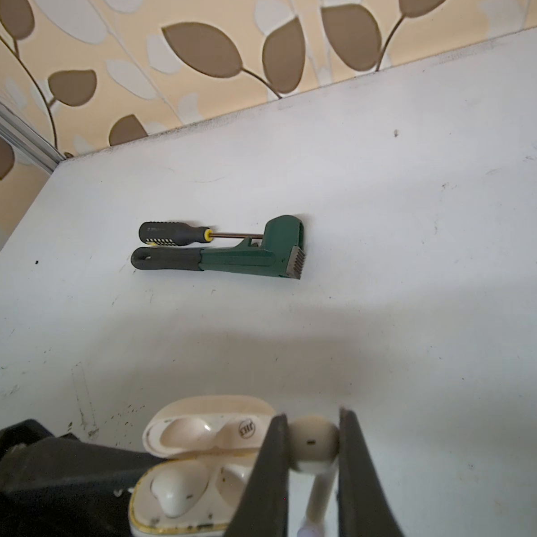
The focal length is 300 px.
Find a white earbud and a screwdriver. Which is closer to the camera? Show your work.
White earbud: at (179, 485), depth ~ 10.6 cm
Screwdriver: at (170, 234), depth ~ 35.6 cm
Depths: 10.6 < 35.6
Closer to the camera: white earbud
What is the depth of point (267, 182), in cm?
39.4
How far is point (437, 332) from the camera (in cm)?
23.6
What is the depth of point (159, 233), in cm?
36.0
